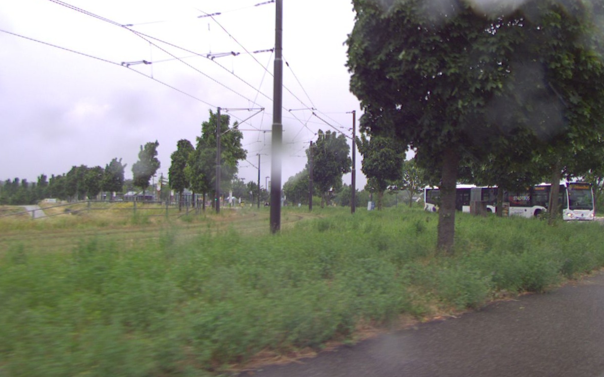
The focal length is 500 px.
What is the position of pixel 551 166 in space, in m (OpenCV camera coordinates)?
(9.26, -0.78, 18.75)

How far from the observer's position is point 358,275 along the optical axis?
7.17 metres

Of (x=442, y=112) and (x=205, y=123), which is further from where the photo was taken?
(x=205, y=123)

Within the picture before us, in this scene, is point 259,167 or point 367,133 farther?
point 259,167

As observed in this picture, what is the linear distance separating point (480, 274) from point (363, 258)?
153cm

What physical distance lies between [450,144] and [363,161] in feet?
128

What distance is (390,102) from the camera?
29.1ft

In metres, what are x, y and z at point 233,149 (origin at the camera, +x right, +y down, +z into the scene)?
(-5.76, -3.10, 42.05)

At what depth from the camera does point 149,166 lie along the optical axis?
72.1 m

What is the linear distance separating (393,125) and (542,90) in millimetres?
2409

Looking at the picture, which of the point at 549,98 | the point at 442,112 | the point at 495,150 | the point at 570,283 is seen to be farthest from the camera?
the point at 495,150

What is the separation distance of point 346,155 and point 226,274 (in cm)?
5169

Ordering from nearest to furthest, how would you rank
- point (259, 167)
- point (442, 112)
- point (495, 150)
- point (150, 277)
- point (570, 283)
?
point (150, 277)
point (570, 283)
point (442, 112)
point (495, 150)
point (259, 167)

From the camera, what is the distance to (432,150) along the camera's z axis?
10.0m

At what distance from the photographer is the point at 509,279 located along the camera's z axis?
6.82 m

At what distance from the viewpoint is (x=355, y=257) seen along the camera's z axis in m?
7.89

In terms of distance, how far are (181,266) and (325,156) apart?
50.9 m

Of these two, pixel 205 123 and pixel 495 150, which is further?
pixel 205 123

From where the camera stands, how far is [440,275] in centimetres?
659

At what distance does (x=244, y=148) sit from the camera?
43875 mm

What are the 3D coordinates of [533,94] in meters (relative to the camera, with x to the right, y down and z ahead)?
(3.61, -1.42, 7.92)

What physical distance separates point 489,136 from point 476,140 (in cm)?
25

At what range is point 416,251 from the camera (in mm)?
9243
